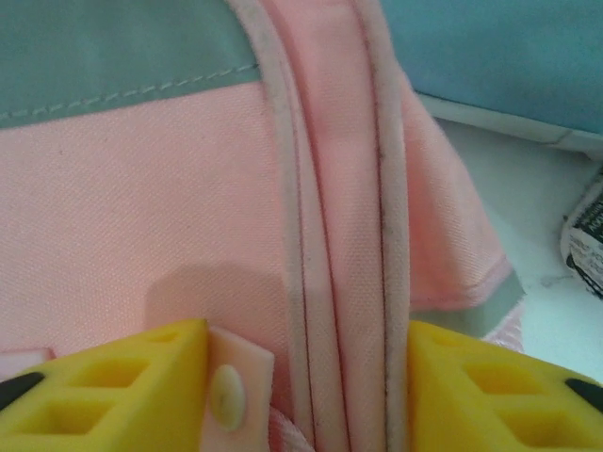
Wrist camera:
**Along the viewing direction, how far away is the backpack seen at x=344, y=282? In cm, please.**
8.0 centimeters.

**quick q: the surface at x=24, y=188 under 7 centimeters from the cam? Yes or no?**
No.

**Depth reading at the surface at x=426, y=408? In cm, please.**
7.2 centimeters.

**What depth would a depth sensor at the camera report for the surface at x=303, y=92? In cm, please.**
8.4 centimeters.

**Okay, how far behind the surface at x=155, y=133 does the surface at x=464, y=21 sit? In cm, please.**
7.4 centimeters.

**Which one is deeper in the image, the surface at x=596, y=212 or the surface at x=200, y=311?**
The surface at x=596, y=212.

